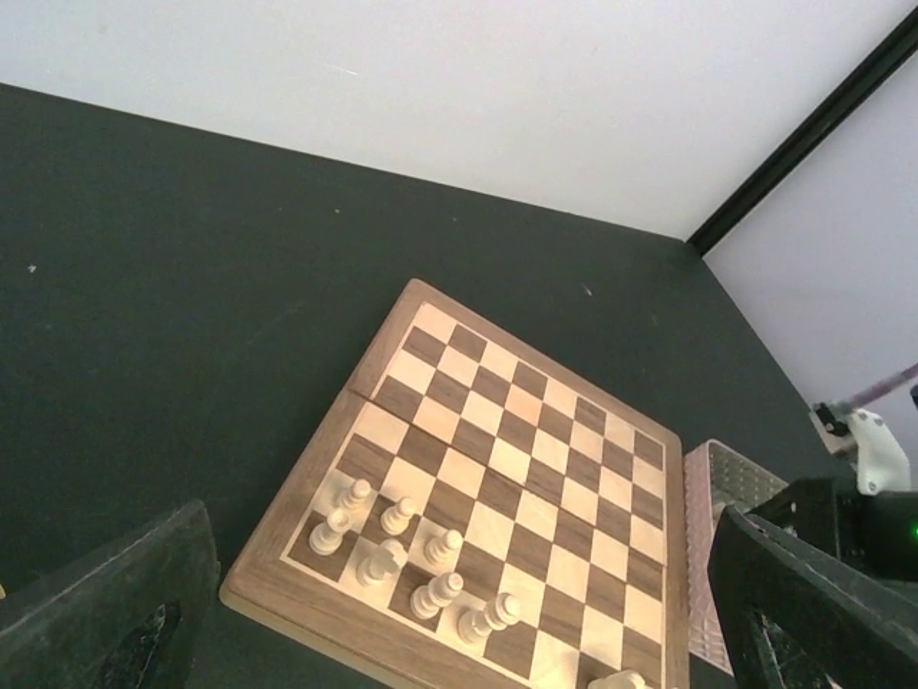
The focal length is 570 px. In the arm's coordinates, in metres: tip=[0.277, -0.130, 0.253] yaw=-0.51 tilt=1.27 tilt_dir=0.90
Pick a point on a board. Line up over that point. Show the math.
Board: at (514, 455)
Going straight down, the gripper lands: below the picture
Offset right in the picture ≈ 0.145 m
Offset up in the picture ≈ 0.190 m
Picture right, in the arm's axes = (cos(yaw), sin(yaw)) = (cos(-0.51), sin(-0.51)) = (0.873, -0.488)
Picture up, in the arm's axes = (-sin(yaw), cos(yaw)) = (0.488, 0.873)
Move = offset right × picture right + offset up × picture up = 0.145 × (0.873, -0.488) + 0.190 × (0.488, 0.873) = (0.219, 0.095) m
Target = tip + move = (0.277, -0.130) + (0.219, 0.095) = (0.496, -0.035) m
Distance to move = √(0.219² + 0.095²) = 0.239 m
Lined up already (within 0.02 m)? 0.239 ≥ 0.02, so no
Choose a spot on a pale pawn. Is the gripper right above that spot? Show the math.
Pale pawn: at (428, 599)
Going straight down, the gripper lands: below the picture
Offset right in the picture ≈ 0.079 m
Offset up in the picture ≈ 0.072 m
Picture right, in the arm's axes = (cos(yaw), sin(yaw)) = (cos(-0.51), sin(-0.51)) = (0.873, -0.488)
Picture up, in the arm's axes = (-sin(yaw), cos(yaw)) = (0.488, 0.873)
Move = offset right × picture right + offset up × picture up = 0.079 × (0.873, -0.488) + 0.072 × (0.488, 0.873) = (0.104, 0.024) m
Target = tip + move = (0.277, -0.130) + (0.104, 0.024) = (0.381, -0.106) m
Distance to move = √(0.104² + 0.024²) = 0.107 m
Lined up (within 0.02 m)? 0.107 ≥ 0.02, so no
